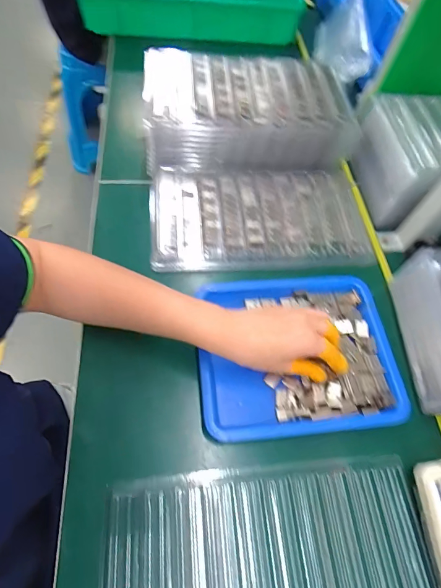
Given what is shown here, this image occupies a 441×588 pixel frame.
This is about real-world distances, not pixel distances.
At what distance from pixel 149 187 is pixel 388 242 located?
1.157 feet

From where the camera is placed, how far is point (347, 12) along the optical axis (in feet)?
2.074

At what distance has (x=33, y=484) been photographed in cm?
28.4

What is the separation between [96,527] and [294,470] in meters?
0.192

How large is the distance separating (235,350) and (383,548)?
23.1cm

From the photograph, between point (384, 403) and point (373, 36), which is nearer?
point (384, 403)

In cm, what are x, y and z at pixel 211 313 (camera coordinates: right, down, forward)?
(-0.9, 1.9, 34.0)

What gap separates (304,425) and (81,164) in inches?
61.17

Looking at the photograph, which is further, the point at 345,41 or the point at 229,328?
the point at 345,41

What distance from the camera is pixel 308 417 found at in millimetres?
365

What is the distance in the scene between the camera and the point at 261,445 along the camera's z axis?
1.220ft

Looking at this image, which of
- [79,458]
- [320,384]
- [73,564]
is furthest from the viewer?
[320,384]

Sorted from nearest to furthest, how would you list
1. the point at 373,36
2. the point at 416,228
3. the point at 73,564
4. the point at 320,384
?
1. the point at 73,564
2. the point at 320,384
3. the point at 416,228
4. the point at 373,36

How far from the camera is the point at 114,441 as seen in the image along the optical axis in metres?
0.354

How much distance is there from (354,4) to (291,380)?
2.172 feet

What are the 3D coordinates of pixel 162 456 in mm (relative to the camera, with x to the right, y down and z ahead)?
(-58, 163, 354)

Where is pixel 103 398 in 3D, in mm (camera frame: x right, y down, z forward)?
(-122, 109, 366)

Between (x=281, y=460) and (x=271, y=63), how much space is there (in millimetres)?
529

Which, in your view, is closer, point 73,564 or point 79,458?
point 73,564

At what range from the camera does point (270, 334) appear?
334mm

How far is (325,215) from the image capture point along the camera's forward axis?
49.7 cm

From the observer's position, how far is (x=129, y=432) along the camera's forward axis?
1.180 ft

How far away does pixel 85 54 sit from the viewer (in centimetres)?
119.3
